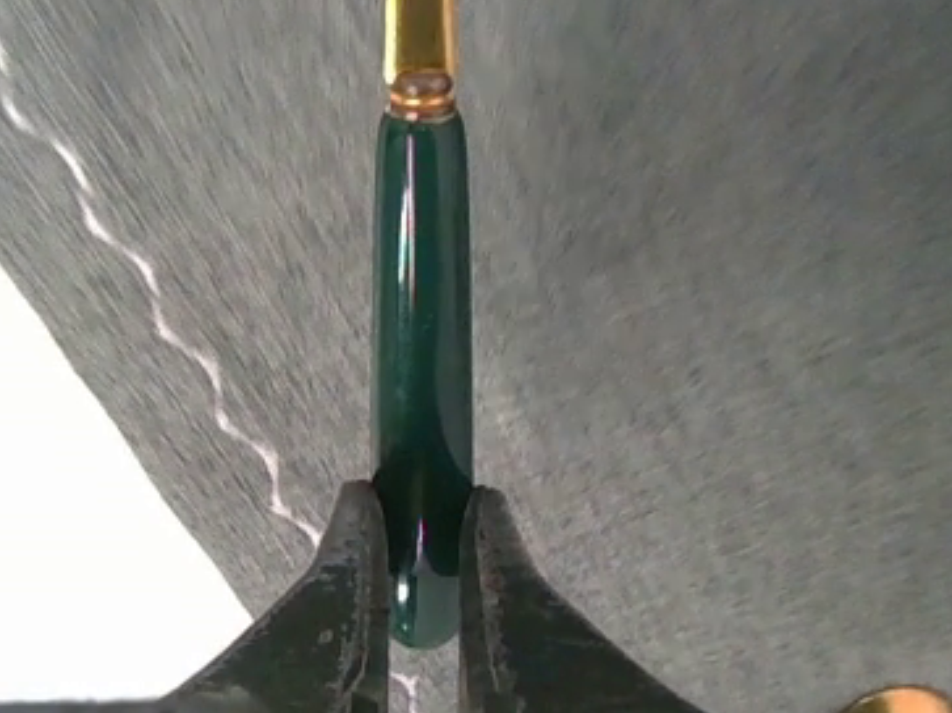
> How long is the glossy green rounded utensil handle located at <423, 297> from one end to the other? Use a full sentence.
The object referred to as the glossy green rounded utensil handle located at <423, 297> is roughly 2.8 inches long.
> Give me the depth of the glossy green rounded utensil handle located at <423, 297>. Use a full sentence.
The range from the camera to the glossy green rounded utensil handle located at <423, 297> is 5.2 inches.
> width of the glossy green rounded utensil handle located at <423, 297>? Use a full sentence.
The glossy green rounded utensil handle located at <423, 297> measures 0.5 inches across.
